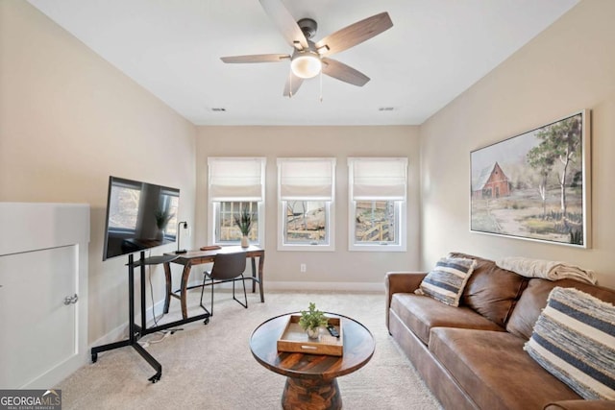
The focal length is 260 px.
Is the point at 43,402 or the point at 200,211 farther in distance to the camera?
the point at 200,211

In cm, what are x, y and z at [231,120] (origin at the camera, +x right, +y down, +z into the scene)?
(-118, -131, 397)

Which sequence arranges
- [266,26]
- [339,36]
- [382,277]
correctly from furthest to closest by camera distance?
[382,277]
[266,26]
[339,36]

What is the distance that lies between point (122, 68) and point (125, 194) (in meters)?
1.37

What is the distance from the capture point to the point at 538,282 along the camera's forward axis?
1.75 m

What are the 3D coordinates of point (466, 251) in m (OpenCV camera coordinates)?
(1.81, 0.52, 2.93)

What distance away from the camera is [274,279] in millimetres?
4145

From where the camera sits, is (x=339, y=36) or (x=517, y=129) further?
(x=517, y=129)

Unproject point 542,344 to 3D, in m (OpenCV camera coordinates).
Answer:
(1.25, 0.74, 1.37)

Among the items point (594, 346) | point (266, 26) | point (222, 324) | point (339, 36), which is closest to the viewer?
point (594, 346)

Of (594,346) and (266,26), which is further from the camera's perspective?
(266,26)

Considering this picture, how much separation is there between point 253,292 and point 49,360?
7.72ft

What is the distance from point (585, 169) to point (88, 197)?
372cm

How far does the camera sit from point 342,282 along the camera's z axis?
4102 mm

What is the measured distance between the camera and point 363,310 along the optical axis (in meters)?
3.31

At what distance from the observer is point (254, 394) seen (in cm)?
181

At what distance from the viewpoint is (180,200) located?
371 centimetres

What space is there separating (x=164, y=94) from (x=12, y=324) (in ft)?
8.37

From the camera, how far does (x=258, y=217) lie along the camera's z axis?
4.17m

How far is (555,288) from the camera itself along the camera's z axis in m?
1.51

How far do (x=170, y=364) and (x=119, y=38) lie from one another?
271 centimetres

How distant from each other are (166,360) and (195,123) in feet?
10.8

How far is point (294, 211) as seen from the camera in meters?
4.25
